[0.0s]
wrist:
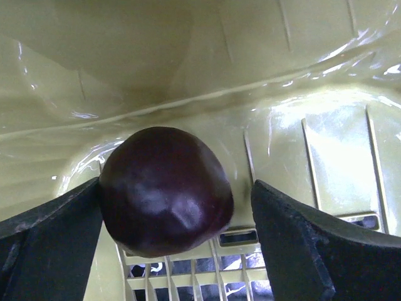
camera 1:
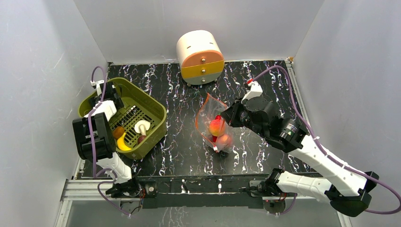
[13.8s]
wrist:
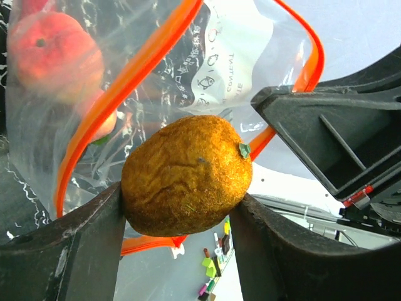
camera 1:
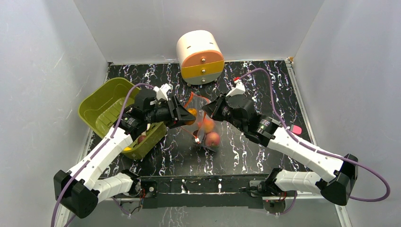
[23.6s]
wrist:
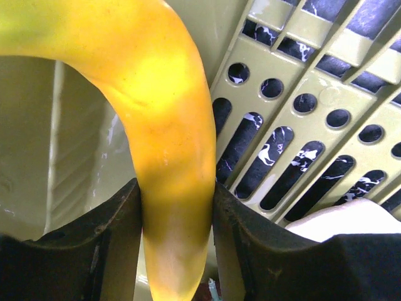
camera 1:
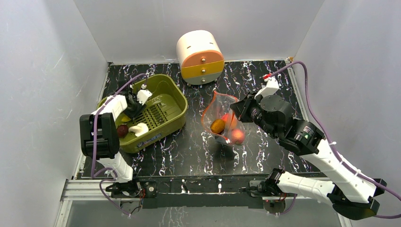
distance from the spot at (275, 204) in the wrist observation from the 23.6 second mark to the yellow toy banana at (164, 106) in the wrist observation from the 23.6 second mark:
9 centimetres
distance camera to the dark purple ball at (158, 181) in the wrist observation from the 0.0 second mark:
11 centimetres
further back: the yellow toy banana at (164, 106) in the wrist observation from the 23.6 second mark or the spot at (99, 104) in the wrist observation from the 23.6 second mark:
the spot at (99, 104) in the wrist observation from the 23.6 second mark
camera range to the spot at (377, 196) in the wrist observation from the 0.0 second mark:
15 centimetres
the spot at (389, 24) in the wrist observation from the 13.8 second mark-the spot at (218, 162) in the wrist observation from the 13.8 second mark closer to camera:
the spot at (218, 162) in the wrist observation from the 13.8 second mark
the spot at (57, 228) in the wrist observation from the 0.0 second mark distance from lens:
9 centimetres
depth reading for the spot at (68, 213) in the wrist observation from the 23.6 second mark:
15 centimetres
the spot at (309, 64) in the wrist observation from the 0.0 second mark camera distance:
16 centimetres
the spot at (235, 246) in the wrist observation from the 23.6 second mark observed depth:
8 centimetres
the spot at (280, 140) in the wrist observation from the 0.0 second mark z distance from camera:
16 centimetres
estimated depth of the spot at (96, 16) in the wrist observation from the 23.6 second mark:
7 centimetres
